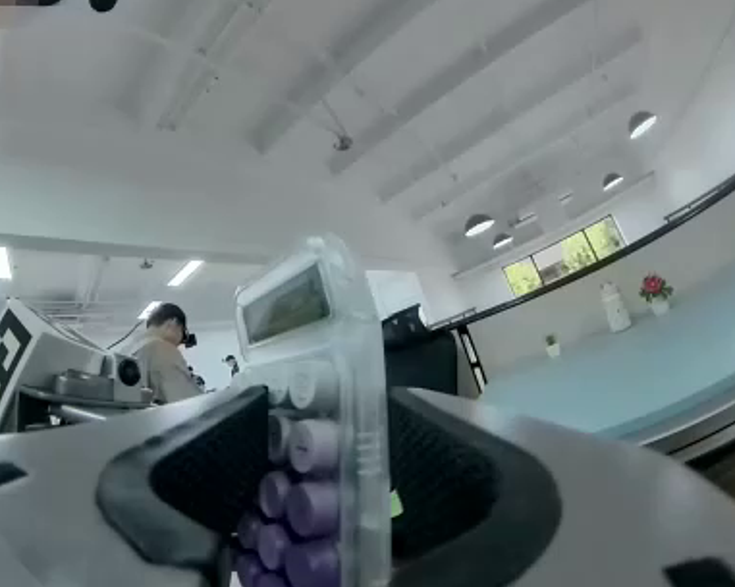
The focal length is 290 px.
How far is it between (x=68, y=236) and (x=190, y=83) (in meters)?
1.50

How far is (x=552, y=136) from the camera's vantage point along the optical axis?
4585 mm

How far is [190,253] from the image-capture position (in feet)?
7.22

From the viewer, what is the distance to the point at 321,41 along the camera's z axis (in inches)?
78.84

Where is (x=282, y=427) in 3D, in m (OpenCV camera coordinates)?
(-0.030, 0.051, 0.103)

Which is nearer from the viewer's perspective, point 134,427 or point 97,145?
point 134,427

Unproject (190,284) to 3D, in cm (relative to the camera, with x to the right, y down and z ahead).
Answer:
(-291.2, -6.0, 429.4)

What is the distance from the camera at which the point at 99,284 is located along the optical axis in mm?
3760

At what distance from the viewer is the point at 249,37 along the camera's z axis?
5.502 ft

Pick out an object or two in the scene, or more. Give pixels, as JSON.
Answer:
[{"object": "rounded purple keys", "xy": [292, 510]}]

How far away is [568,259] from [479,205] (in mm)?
2340

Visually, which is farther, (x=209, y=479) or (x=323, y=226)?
(x=323, y=226)

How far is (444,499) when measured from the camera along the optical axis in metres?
0.08

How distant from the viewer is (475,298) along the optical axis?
6509 millimetres

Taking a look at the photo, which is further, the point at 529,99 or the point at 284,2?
the point at 529,99

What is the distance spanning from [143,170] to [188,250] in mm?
786

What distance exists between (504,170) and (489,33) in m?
2.88

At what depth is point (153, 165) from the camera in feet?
6.26
